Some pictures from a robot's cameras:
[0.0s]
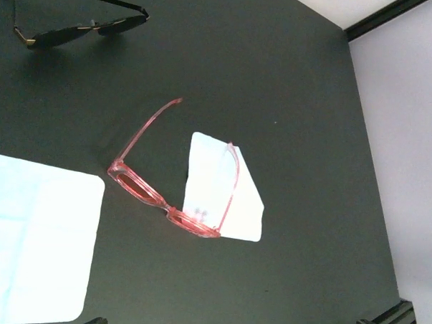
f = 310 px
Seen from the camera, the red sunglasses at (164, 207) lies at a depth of 14 in.
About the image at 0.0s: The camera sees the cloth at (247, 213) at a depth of 18 in.
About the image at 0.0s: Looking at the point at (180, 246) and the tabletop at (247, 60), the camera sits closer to the point at (180, 246).
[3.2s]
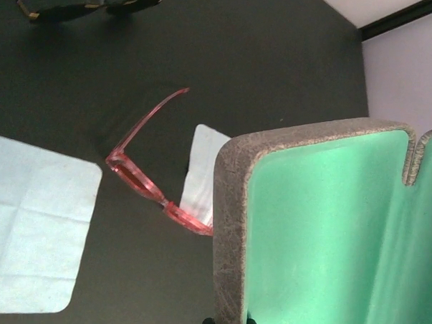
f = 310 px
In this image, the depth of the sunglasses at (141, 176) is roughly 12 in.
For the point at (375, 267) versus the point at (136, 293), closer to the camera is the point at (375, 267).
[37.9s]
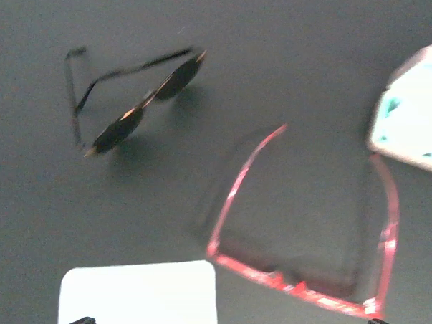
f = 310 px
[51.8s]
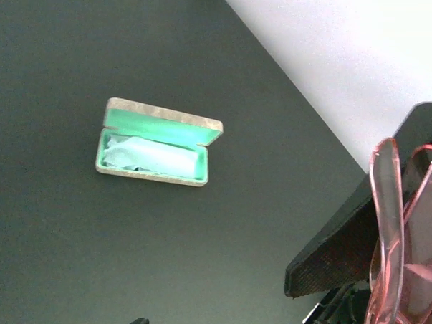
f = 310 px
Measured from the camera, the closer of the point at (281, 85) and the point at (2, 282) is the point at (2, 282).
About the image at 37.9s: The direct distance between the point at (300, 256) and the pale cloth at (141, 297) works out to 6 in.
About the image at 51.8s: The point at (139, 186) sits 18 in from the camera.
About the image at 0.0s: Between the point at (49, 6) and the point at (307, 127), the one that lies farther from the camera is the point at (307, 127).
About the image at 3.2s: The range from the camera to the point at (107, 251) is 12 in.
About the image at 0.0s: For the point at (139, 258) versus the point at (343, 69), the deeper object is the point at (343, 69).
